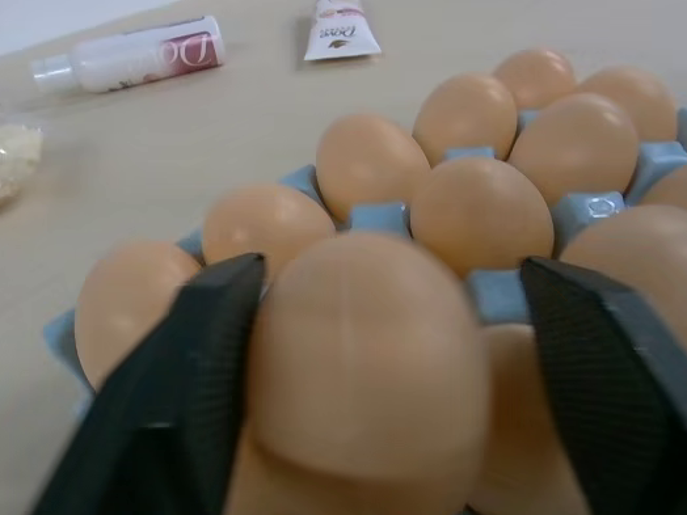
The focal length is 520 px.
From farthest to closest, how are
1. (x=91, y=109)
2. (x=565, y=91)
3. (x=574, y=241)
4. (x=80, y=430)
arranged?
1. (x=91, y=109)
2. (x=565, y=91)
3. (x=574, y=241)
4. (x=80, y=430)

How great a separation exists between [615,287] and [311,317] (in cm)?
4.6

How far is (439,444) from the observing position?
0.07m

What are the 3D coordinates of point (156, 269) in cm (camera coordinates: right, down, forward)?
(-4.6, 0.3, 12.9)

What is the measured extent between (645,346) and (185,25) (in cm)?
40.3

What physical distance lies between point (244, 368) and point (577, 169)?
0.384ft

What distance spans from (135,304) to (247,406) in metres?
0.06

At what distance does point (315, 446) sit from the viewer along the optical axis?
0.07 m

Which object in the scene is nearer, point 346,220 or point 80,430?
point 80,430

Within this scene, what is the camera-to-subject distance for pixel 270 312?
3.35 inches

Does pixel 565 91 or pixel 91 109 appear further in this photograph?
pixel 91 109

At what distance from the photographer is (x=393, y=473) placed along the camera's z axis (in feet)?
0.24

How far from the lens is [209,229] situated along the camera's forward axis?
0.462 ft

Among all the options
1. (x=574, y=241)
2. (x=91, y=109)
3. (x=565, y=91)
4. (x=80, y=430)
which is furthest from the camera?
(x=91, y=109)

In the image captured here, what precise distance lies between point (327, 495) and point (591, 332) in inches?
1.78

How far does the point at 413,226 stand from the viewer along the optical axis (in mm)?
139

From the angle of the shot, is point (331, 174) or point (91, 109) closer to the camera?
point (331, 174)

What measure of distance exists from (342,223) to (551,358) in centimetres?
9.1

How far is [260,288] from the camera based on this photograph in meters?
0.09

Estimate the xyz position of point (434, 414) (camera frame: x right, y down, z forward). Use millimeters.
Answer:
(13, 22, 73)

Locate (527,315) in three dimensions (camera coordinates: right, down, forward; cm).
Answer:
(3.8, 1.2, 10.6)

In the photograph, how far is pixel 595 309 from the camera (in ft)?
0.24

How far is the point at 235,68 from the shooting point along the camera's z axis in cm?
41.0
